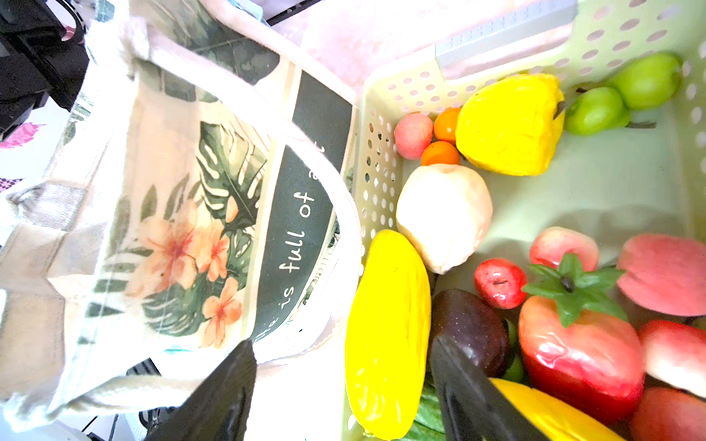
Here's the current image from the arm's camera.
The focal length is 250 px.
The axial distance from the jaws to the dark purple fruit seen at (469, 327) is 4.9 centimetres.
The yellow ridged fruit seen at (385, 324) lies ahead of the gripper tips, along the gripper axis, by 4.5 centimetres.
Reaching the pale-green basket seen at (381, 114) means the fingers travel 4.1 centimetres right, 5.6 centimetres up and 19.0 centimetres forward.
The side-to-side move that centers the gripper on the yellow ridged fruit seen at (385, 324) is 2.8 centimetres right.
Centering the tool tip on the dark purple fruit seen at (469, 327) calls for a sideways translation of 8.5 centimetres right.
